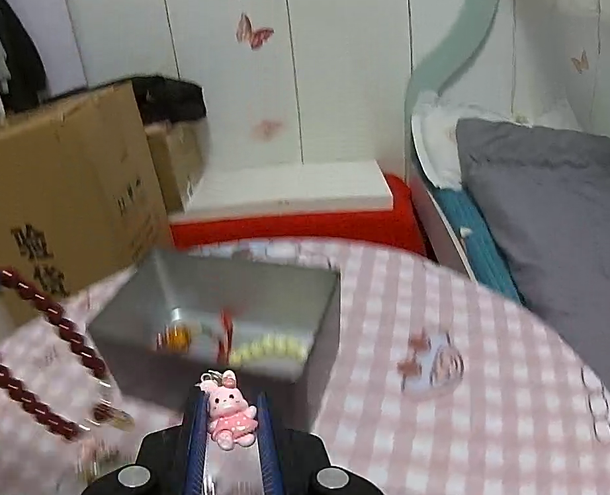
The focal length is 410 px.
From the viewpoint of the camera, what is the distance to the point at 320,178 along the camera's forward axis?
1.34 metres

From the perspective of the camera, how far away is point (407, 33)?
3.960 ft

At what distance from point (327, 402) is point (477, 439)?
102 mm

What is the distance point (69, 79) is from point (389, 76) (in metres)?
1.10

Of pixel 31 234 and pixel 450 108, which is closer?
pixel 31 234

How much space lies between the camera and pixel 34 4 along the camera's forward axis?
1.00 metres

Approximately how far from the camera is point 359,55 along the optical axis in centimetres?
125.8

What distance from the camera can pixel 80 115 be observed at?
27.30 inches

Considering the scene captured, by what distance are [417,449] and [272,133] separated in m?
1.31

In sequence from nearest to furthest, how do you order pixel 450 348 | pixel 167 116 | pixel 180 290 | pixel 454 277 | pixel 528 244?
1. pixel 450 348
2. pixel 180 290
3. pixel 454 277
4. pixel 528 244
5. pixel 167 116

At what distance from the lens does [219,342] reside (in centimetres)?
29.8

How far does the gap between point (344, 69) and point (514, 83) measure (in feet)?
2.05

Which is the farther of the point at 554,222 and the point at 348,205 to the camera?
the point at 348,205

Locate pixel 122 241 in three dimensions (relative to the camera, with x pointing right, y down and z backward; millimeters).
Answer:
(-400, -20, -845)

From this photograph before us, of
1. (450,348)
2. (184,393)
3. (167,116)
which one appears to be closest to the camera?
(184,393)

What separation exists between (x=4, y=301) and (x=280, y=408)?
1089 millimetres

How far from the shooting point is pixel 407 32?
1.20 meters

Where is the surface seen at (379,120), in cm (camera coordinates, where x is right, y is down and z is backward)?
(27.1, -44.6, -138.0)

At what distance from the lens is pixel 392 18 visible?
1181 millimetres

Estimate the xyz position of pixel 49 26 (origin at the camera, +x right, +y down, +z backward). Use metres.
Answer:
(-0.820, -0.807, -1.060)

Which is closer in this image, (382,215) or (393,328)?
(393,328)

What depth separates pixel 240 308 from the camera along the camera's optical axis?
0.31 m

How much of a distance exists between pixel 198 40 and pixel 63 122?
2.406 ft
